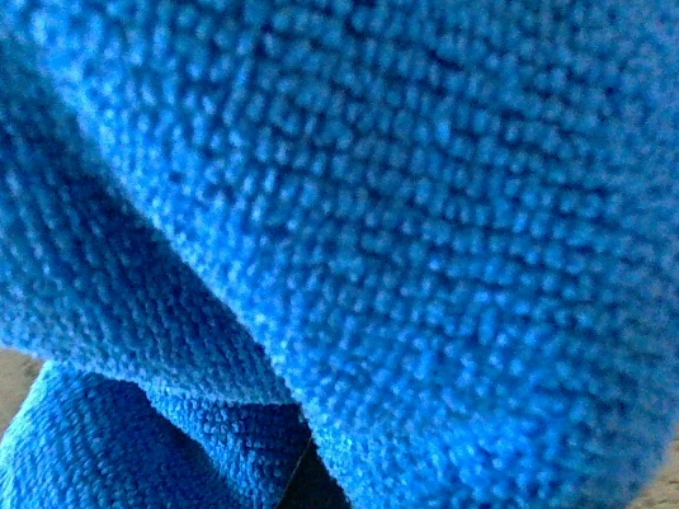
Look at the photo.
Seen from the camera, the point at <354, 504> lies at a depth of 6 centimeters.
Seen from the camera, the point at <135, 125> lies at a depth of 5 centimeters.
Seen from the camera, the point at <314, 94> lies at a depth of 5 centimeters.
